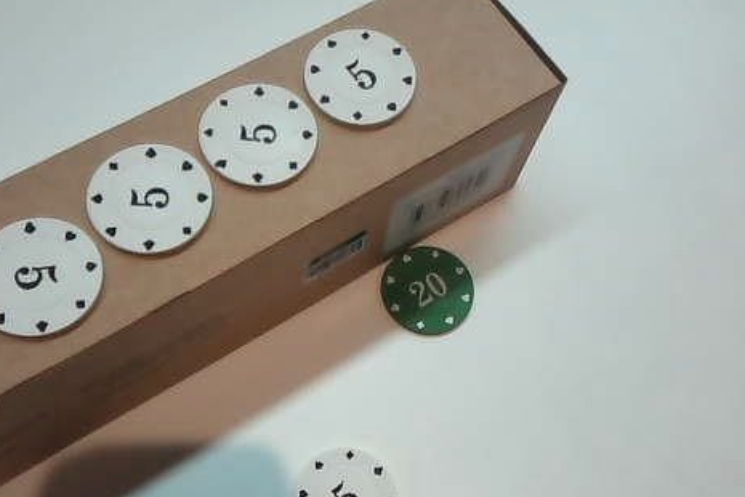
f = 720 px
<question>Would the green chip near [430, 290] make it through a 2 centimetres-wide passage?</question>
<answer>nope</answer>
<question>Where along the depth axis is the green chip near [430, 290], counting from the camera? In centimeters, please.</question>
<answer>approximately 30.0 centimetres</answer>
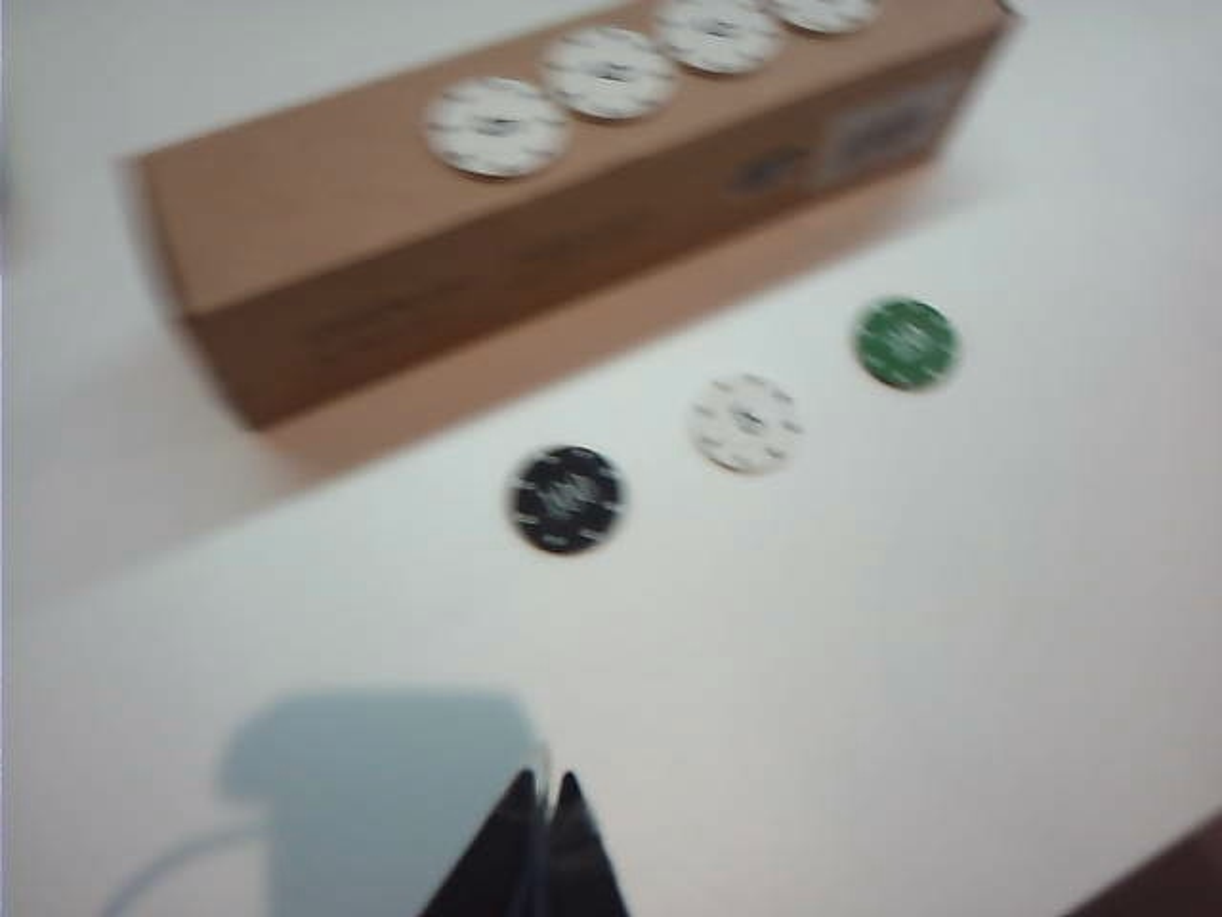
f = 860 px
<question>Would the chip near [905, 344] make it through a 2 centimetres-wide passage?</question>
<answer>nope</answer>
<question>Where along the depth axis is the rectangular box near [573, 213], counting from the camera? In centimeters, please.</question>
<answer>approximately 27.6 centimetres</answer>
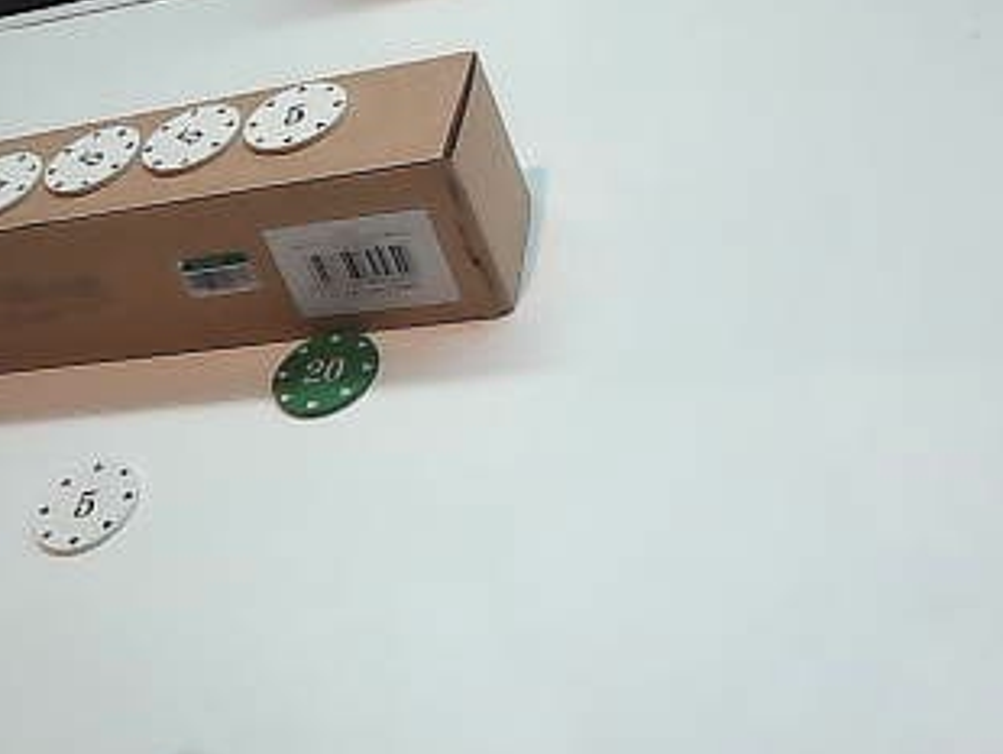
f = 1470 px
<question>Where along the depth axis is the chip near [325, 377], counting from the camera? In centimeters, please.</question>
<answer>approximately 50.3 centimetres</answer>
